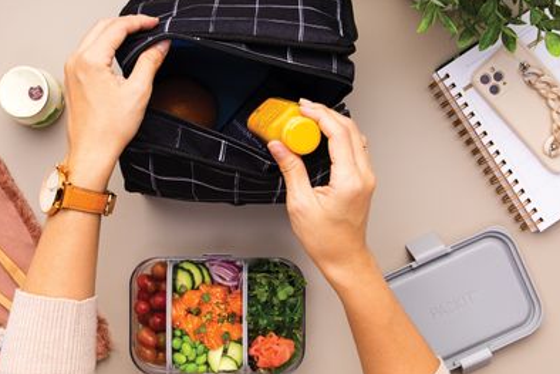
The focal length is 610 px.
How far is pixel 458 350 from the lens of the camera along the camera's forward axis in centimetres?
91

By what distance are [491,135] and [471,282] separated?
0.22 meters

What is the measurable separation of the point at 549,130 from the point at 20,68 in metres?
0.76

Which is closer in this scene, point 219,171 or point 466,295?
point 219,171

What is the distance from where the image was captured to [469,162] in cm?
92

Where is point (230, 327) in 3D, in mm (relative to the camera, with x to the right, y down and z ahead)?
(-70, 199, 861)

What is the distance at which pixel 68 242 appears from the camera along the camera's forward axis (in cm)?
69

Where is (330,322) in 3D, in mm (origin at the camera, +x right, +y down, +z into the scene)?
(74, 199, 910)

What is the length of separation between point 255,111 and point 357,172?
164mm

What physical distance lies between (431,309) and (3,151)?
26.9 inches

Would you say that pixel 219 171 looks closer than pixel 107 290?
Yes

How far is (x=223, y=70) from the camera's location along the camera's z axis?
80cm

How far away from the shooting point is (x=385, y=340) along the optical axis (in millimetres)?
700

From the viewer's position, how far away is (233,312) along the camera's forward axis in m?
0.86

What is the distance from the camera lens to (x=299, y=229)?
690 mm

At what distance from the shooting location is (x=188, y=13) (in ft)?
2.43

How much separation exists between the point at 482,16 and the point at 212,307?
52 centimetres

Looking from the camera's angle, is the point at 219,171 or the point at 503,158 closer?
the point at 219,171

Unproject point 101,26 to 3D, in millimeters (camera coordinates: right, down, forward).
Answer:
(-217, -195, 717)

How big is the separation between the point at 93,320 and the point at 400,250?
1.51ft

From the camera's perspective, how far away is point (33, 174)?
89 centimetres
